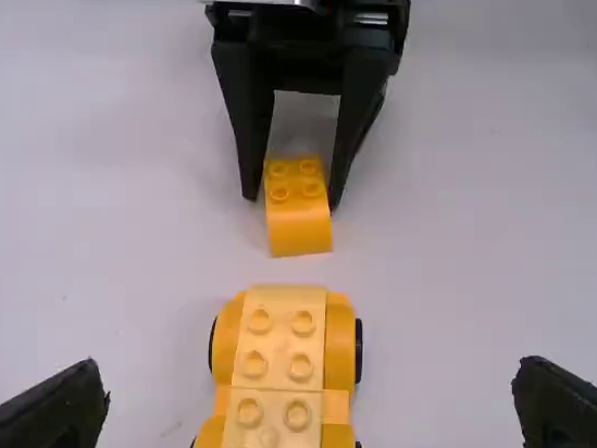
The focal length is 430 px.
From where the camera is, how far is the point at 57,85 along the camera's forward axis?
32.2cm

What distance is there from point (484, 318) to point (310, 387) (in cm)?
9.8

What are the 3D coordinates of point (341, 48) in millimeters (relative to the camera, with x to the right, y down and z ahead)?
(21, -84, 203)

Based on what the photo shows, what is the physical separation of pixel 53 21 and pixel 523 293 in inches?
16.83

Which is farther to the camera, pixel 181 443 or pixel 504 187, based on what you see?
pixel 504 187

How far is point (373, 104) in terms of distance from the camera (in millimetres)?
214

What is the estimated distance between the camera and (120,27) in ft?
1.201

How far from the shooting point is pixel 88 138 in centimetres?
28.5

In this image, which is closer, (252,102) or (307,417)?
(307,417)

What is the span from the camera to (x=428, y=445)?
166 millimetres

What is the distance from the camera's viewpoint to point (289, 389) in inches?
5.71

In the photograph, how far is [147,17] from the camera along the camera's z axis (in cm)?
37.2

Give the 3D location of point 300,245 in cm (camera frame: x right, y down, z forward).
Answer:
(0.1, 1.1, 21.8)

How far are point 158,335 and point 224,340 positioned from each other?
0.172 ft

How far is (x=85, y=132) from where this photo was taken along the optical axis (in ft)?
0.947

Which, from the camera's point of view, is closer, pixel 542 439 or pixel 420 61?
pixel 542 439

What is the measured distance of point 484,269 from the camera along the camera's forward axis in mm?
211

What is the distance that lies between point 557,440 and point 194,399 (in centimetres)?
14.3

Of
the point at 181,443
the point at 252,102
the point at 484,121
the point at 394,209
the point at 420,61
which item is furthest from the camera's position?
the point at 420,61

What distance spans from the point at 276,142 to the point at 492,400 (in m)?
0.186

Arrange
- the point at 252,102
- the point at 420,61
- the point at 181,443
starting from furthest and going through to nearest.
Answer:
the point at 420,61 → the point at 252,102 → the point at 181,443

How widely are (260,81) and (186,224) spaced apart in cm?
8.7

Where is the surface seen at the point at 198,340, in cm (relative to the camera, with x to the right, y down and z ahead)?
(-4.6, 5.4, 19.7)
